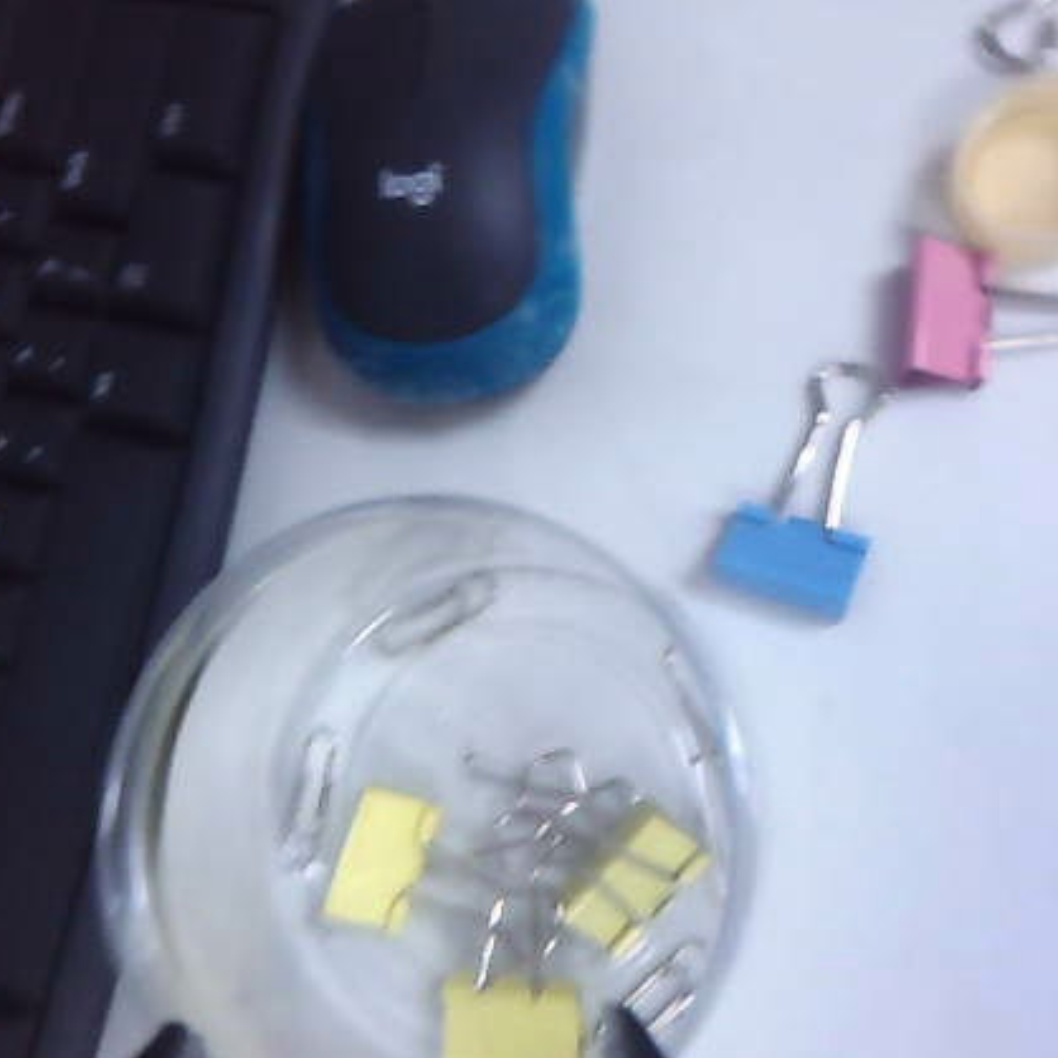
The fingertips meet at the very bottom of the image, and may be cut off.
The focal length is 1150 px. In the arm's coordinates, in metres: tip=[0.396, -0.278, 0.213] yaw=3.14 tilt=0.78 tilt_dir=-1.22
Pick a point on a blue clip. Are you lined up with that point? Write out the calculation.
Blue clip: at (793, 555)
Spot straight below the gripper: (680, 935)
Offset right in the image ≈ 0.024 m
Offset up in the image ≈ 0.070 m
Image right, in the arm's axes = (cos(yaw), sin(yaw)) = (cos(3.14), sin(3.14)) = (-1.000, 0.002)
Image up, in the arm's axes = (-sin(yaw), cos(yaw)) = (-0.002, -1.000)
Move = offset right × image right + offset up × image up = 0.024 × (-1.000, 0.002) + 0.070 × (-0.002, -1.000) = (-0.024, -0.070) m
New position = tip + move = (0.396, -0.278) + (-0.024, -0.070) = (0.372, -0.348) m
Length of the move = √((-0.024)² + (-0.070)²) = 0.074 m
Lined up (within 0.02 m)? 0.074 ≥ 0.02, so no
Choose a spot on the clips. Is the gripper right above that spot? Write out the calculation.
Clips: at (512, 1028)
Spot straight below the gripper: (680, 935)
Offset right in the image ≈ -0.031 m
Offset up in the image ≈ -0.018 m
Image right, in the arm's axes = (cos(yaw), sin(yaw)) = (cos(3.14), sin(3.14)) = (-1.000, 0.002)
Image up, in the arm's axes = (-sin(yaw), cos(yaw)) = (-0.002, -1.000)
Move = offset right × image right + offset up × image up = -0.031 × (-1.000, 0.002) + (-0.018) × (-0.002, -1.000) = (0.031, 0.018) m
New position = tip + move = (0.396, -0.278) + (0.031, 0.018) = (0.427, -0.260) m
Length of the move = √(0.031² + 0.018²) = 0.036 m
Lined up (within 0.02 m)? 0.036 ≥ 0.02, so no
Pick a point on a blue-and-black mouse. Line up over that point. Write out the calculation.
Blue-and-black mouse: at (446, 183)
Spot straight below the gripper: (680, 935)
Offset right in the image ≈ -0.033 m
Offset up in the image ≈ 0.133 m
Image right, in the arm's axes = (cos(yaw), sin(yaw)) = (cos(3.14), sin(3.14)) = (-1.000, 0.002)
Image up, in the arm's axes = (-sin(yaw), cos(yaw)) = (-0.002, -1.000)
Move = offset right × image right + offset up × image up = -0.033 × (-1.000, 0.002) + 0.133 × (-0.002, -1.000) = (0.033, -0.133) m
New position = tip + move = (0.396, -0.278) + (0.033, -0.133) = (0.429, -0.411) m
Length of the move = √(0.033² + (-0.133)²) = 0.137 m
Lined up before moving (within 0.02 m)? 0.137 ≥ 0.02, so no
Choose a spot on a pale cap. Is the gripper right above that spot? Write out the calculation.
Pale cap: at (1046, 168)
Spot straight below the gripper: (680, 935)
Offset right in the image ≈ 0.071 m
Offset up in the image ≈ 0.142 m
Image right, in the arm's axes = (cos(yaw), sin(yaw)) = (cos(3.14), sin(3.14)) = (-1.000, 0.002)
Image up, in the arm's axes = (-sin(yaw), cos(yaw)) = (-0.002, -1.000)
Move = offset right × image right + offset up × image up = 0.071 × (-1.000, 0.002) + 0.142 × (-0.002, -1.000) = (-0.071, -0.142) m
New position = tip + move = (0.396, -0.278) + (-0.071, -0.142) = (0.325, -0.420) m
Length of the move = √((-0.071)² + (-0.142)²) = 0.159 m
Lined up (within 0.02 m)? 0.159 ≥ 0.02, so no
